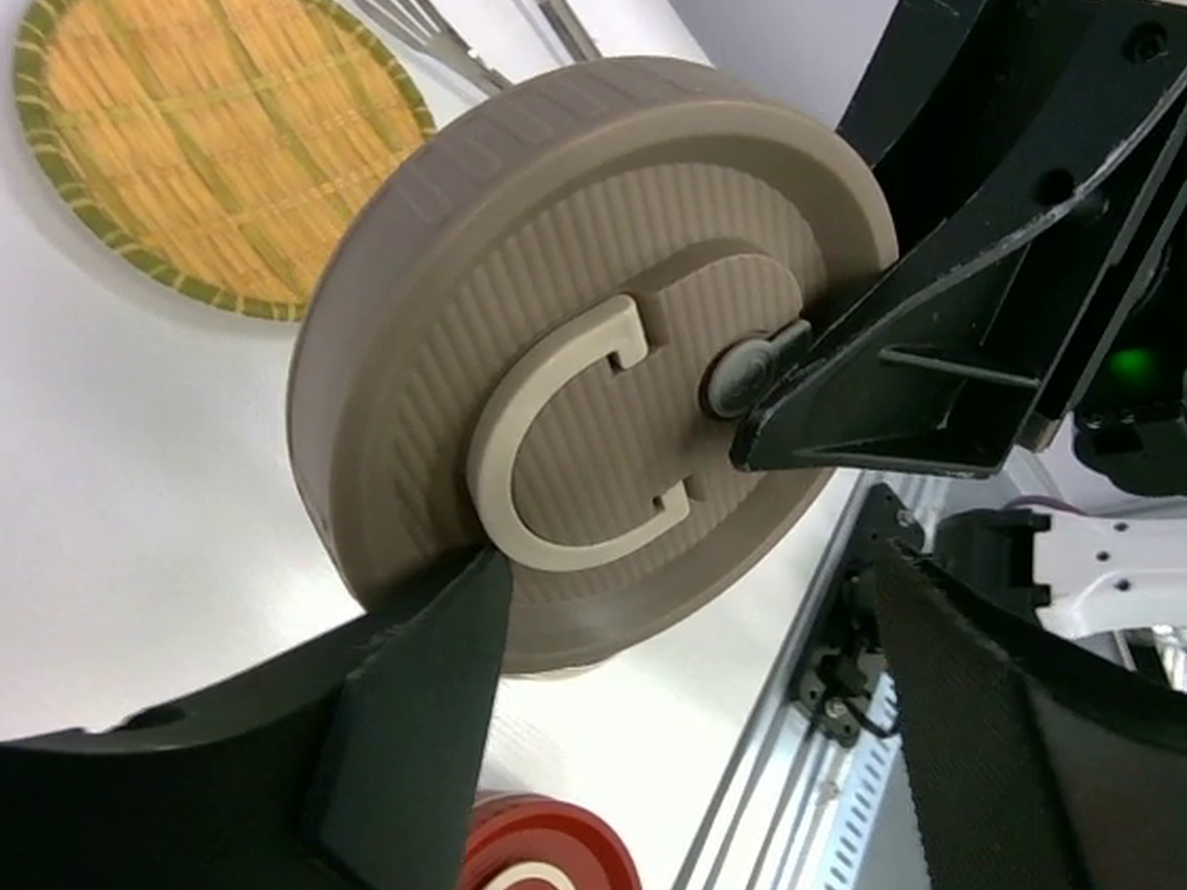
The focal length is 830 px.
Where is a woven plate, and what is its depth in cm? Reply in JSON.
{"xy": [215, 115], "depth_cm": 37.0}
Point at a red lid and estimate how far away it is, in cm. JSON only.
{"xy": [550, 888], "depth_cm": 34.2}
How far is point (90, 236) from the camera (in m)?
0.334
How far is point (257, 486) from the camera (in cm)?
35.7
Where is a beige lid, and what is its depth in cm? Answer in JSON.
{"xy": [526, 310], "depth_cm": 12.0}
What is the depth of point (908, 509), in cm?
67.5
